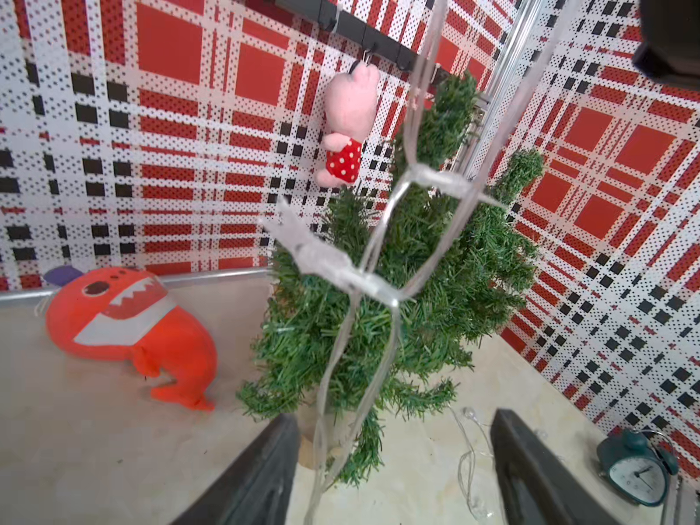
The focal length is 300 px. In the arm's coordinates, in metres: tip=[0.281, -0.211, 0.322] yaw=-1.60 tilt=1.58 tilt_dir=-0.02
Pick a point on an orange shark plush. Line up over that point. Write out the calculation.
Orange shark plush: at (113, 318)
Going straight down, the gripper lands: below the image
Gap right in the image ≈ -0.263 m
Gap up in the image ≈ 0.210 m
Image right, in the arm's axes = (cos(yaw), sin(yaw)) = (cos(-1.60), sin(-1.60)) = (-0.029, -1.000)
Image up, in the arm's axes = (-sin(yaw), cos(yaw)) = (1.000, -0.029)
Move = gap right × image right + gap up × image up = -0.263 × (-0.029, -1.000) + 0.210 × (1.000, -0.029) = (0.218, 0.257) m
Goal = tip + move = (0.281, -0.211) + (0.218, 0.257) = (0.499, 0.046) m
Distance to move = √(0.218² + 0.257²) = 0.337 m
Lined up before moving (within 0.02 m)? 0.337 ≥ 0.02, so no
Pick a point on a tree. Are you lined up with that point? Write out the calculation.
Tree: at (460, 307)
Going straight down, the gripper lands: below the image
Gap right in the image ≈ 0.145 m
Gap up in the image ≈ 0.294 m
Image right, in the arm's axes = (cos(yaw), sin(yaw)) = (cos(-1.60), sin(-1.60)) = (-0.029, -1.000)
Image up, in the arm's axes = (-sin(yaw), cos(yaw)) = (1.000, -0.029)
Move = gap right × image right + gap up × image up = 0.145 × (-0.029, -1.000) + 0.294 × (1.000, -0.029) = (0.290, -0.154) m
Goal = tip + move = (0.281, -0.211) + (0.290, -0.154) = (0.571, -0.365) m
Distance to move = √(0.290² + (-0.154)²) = 0.328 m
Lined up (within 0.02 m)? 0.328 ≥ 0.02, so no
